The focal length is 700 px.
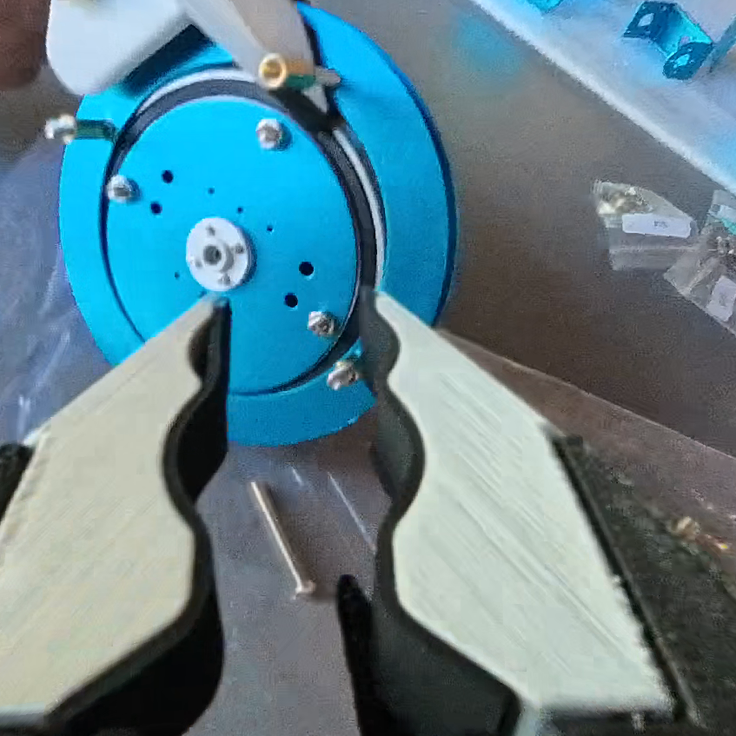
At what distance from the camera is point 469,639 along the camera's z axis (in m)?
0.069

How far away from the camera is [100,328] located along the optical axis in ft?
0.694

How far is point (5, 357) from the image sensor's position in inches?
8.55

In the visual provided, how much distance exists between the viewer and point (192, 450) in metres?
0.098

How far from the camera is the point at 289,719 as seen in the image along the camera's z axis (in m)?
0.179

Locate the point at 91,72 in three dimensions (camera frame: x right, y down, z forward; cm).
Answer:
(-7.4, -7.8, 17.9)

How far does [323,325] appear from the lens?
0.594 ft

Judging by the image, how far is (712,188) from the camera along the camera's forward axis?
0.381 m

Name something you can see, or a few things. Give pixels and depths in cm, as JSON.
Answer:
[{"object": "loose screw", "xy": [282, 538], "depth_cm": 20.5}, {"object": "standoff", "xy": [274, 69], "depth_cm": 16.1}, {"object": "blue disc", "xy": [255, 222], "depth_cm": 18.2}]

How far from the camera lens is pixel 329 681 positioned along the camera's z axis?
18.7cm
